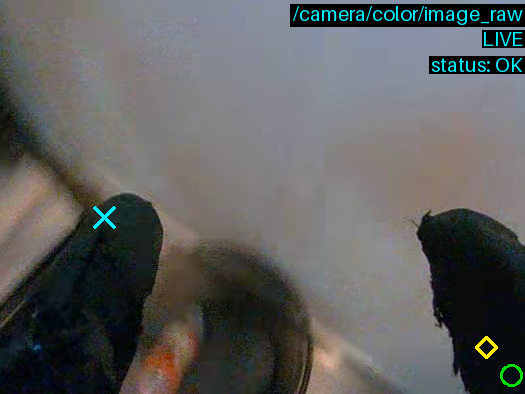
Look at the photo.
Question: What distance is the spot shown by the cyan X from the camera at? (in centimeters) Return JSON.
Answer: {"result_cm": 8.2}

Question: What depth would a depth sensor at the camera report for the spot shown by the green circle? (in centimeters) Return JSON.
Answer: {"result_cm": 7.0}

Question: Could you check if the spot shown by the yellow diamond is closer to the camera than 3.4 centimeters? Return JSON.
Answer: {"result": false}

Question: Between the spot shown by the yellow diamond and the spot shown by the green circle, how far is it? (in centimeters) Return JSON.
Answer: {"result_cm": 0.7}

